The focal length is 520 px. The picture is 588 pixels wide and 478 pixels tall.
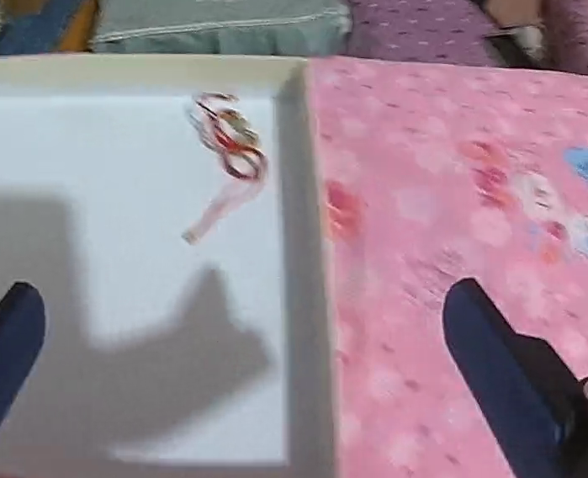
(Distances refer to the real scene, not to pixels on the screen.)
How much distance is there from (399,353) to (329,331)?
4.8cm

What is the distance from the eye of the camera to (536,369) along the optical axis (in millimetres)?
82

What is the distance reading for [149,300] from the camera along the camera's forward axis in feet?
0.81

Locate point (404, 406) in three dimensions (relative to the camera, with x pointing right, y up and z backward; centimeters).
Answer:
(5.1, -7.8, -22.8)

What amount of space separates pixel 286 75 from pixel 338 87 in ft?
0.13

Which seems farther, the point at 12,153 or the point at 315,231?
the point at 12,153

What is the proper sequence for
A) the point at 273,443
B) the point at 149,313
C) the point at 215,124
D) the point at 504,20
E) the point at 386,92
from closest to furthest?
the point at 273,443
the point at 149,313
the point at 215,124
the point at 386,92
the point at 504,20

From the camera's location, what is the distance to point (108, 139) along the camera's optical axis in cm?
29.3

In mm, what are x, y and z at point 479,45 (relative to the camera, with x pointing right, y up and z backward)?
(316, 308, -782)

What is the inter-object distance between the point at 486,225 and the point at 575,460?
222mm

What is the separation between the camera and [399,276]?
0.26m

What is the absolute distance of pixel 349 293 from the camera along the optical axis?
0.837ft

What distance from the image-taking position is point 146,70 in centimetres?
29.4

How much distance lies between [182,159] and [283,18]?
25.85 inches

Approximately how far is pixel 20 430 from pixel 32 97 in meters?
0.21

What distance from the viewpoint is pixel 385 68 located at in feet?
1.14

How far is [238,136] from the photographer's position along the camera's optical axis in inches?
11.89

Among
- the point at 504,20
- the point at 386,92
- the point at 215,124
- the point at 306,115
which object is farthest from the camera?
the point at 504,20

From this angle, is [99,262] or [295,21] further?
[295,21]

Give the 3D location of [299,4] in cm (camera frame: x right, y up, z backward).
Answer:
(1.5, 42.2, -87.3)

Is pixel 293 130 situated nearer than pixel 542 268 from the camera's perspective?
No

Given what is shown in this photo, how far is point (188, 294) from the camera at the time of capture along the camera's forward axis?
0.25 metres

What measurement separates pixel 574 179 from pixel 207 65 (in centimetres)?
24.7
